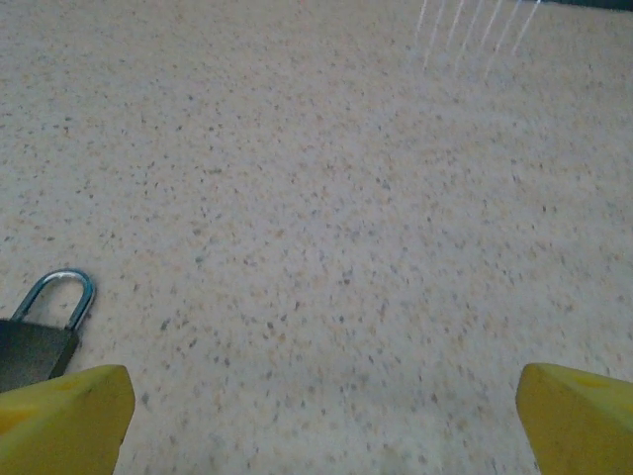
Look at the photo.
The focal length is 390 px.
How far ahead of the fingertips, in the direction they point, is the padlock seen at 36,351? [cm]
5.2 cm.
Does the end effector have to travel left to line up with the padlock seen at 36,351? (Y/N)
Y
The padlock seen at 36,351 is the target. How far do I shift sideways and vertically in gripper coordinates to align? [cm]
11.7 cm left, 3.7 cm down.
